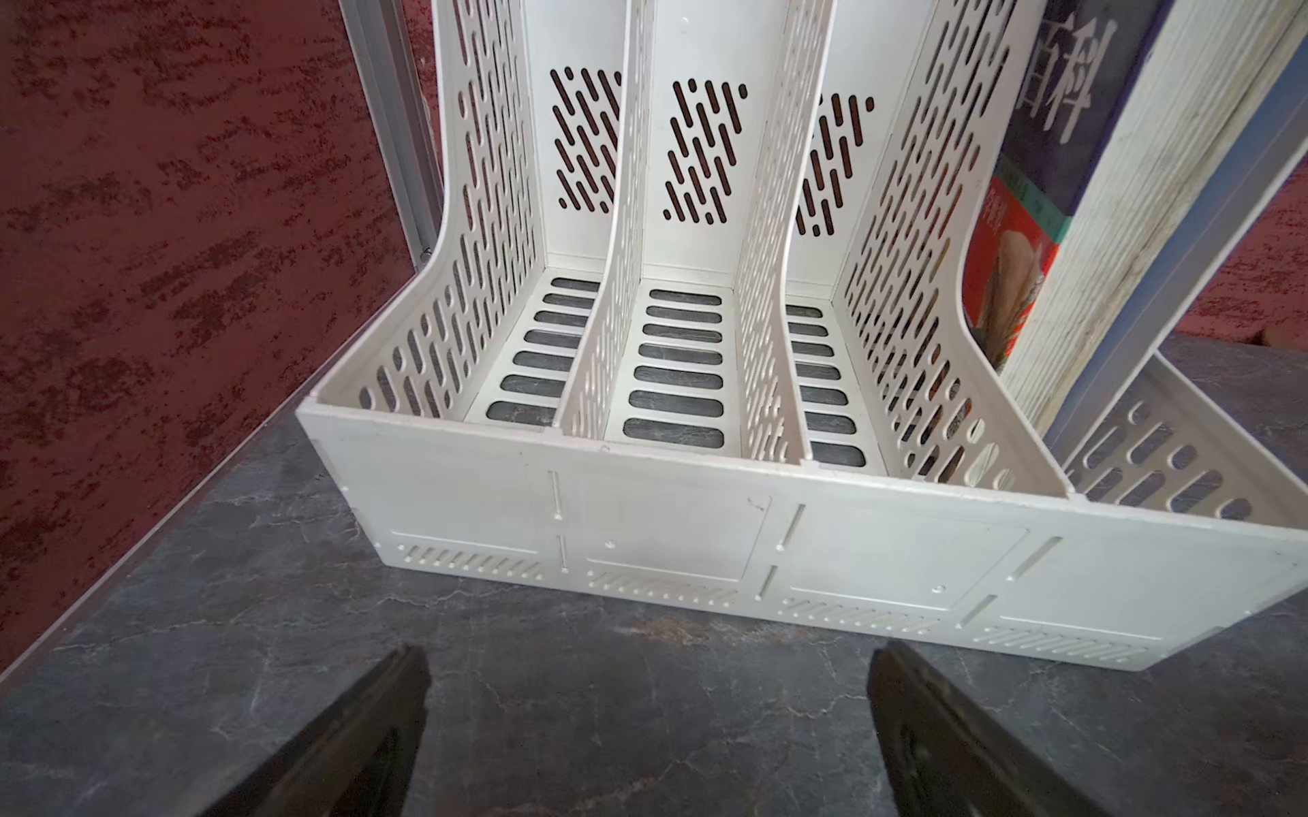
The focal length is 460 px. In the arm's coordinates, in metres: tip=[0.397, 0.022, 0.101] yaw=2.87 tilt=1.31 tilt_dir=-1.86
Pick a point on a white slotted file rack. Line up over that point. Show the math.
White slotted file rack: pixel (670, 395)
Going straight down, the gripper lands at: (630, 779)
Gap right in the image ≈ 0.019 m
Gap up in the image ≈ 0.180 m
Image right, in the arm's axes = (cos(yaw), sin(yaw)) = (cos(2.87), sin(2.87)) = (-0.963, 0.268)
Image up, in the arm's axes = (-sin(yaw), cos(yaw)) = (-0.268, -0.963)
Move = gap right × image right + gap up × image up = 0.019 × (-0.963, 0.268) + 0.180 × (-0.268, -0.963) = (-0.067, -0.168) m
Goal = tip + move = (0.397, 0.022) + (-0.067, -0.168) = (0.330, -0.146) m
Distance to move = √((-0.067)² + (-0.168)²) = 0.181 m
Already lined up (within 0.02 m)? 0.181 ≥ 0.02, so no
